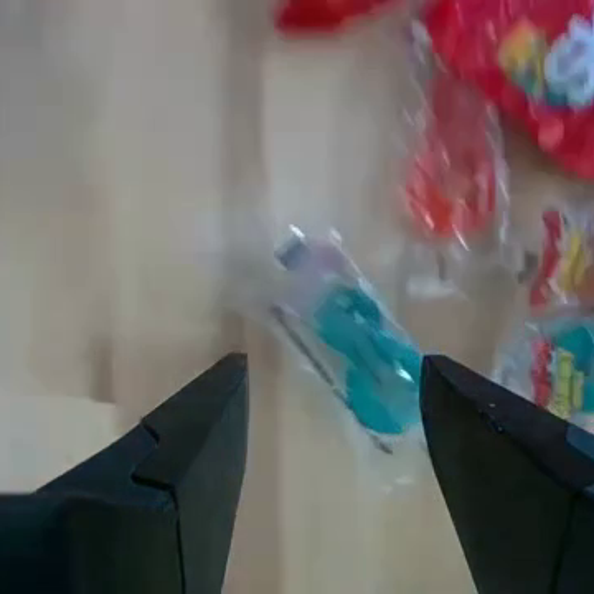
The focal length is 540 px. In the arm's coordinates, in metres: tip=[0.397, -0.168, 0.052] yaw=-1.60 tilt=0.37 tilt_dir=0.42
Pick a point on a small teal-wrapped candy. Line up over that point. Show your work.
Small teal-wrapped candy: at (362, 367)
Spot straight below the gripper: (361, 355)
Gap right in the image ~ 0.000 m
Gap up in the image ~ -0.003 m
Image right, in the arm's axes = (cos(yaw), sin(yaw)) = (cos(-1.60), sin(-1.60)) = (-0.029, -1.000)
Image up, in the arm's axes = (-sin(yaw), cos(yaw)) = (1.000, -0.029)
Move = gap right * image right + gap up * image up = 0.000 * (-0.029, -1.000) + (-0.003) * (1.000, -0.029) = (-0.003, 0.000) m
New position = tip + move = (0.397, -0.168) + (-0.003, 0.000) = (0.394, -0.168) m
Length of the move = sqrt((-0.003)**2 + 0.000**2) = 0.003 m
Lined up to begin with (within 0.02 m)? 0.003 < 0.02, so yes
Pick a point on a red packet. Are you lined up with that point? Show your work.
Red packet: at (561, 60)
Spot straight below the gripper: (361, 355)
Gap right in the image ~ 0.049 m
Gap up in the image ~ 0.076 m
Image right, in the arm's axes = (cos(yaw), sin(yaw)) = (cos(-1.60), sin(-1.60)) = (-0.029, -1.000)
Image up, in the arm's axes = (-sin(yaw), cos(yaw)) = (1.000, -0.029)
Move = gap right * image right + gap up * image up = 0.049 * (-0.029, -1.000) + 0.076 * (1.000, -0.029) = (0.075, -0.051) m
New position = tip + move = (0.397, -0.168) + (0.075, -0.051) = (0.472, -0.219) m
Length of the move = sqrt(0.075**2 + (-0.051)**2) = 0.091 m
Lined up (within 0.02 m)? 0.091 >= 0.02, so no
